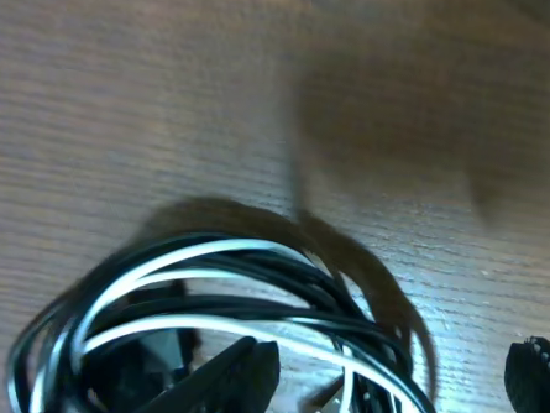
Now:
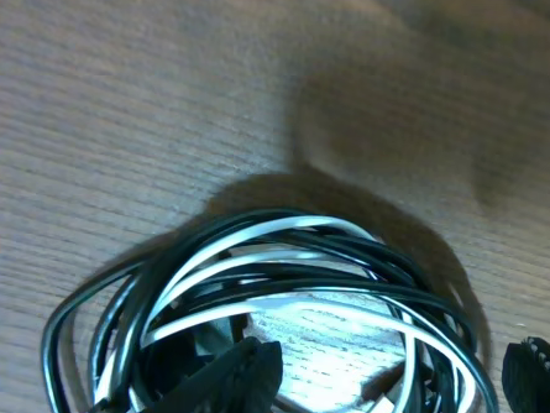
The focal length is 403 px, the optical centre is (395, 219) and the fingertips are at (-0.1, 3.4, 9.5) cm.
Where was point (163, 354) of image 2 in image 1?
[103, 368]
